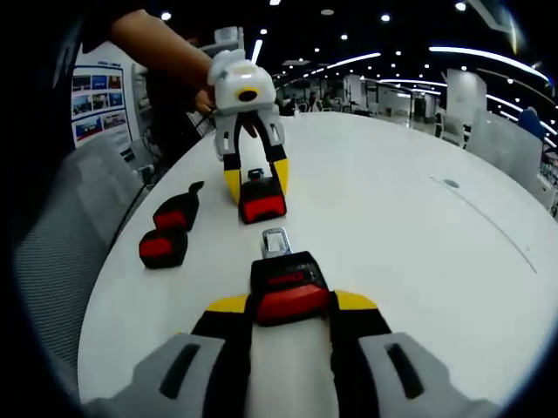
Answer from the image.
[request] How far from the camera would you say point 289,307 is? In mm, please. Use a full sentence.
[reply] The depth of point 289,307 is 99 millimetres.
[request] Not the pixel distance, the real one: how far is point 391,77 from point 166,281? In mm, please. Use a full sentence.
[reply] The distance separating point 391,77 and point 166,281 is roughly 6808 millimetres.
[request] Who is nearer to the camera, point 391,77 or point 261,190? Use a full sentence.
[reply] Of point 391,77 and point 261,190, nearest the camera position is point 261,190.
[request] Does the camera see point 192,235 at a greater distance than point 371,135? Write 1 for yes and 0 for no.
[reply] 0
[request] Would you say point 354,183 lies more than 700 millimetres from where the camera is? Write 1 for yes and 0 for no.
[reply] 0
[request] If I'm looking through this camera, how far away is point 166,281? In mm, please. Use a full sentence.
[reply] Point 166,281 sits 141 millimetres from the camera.
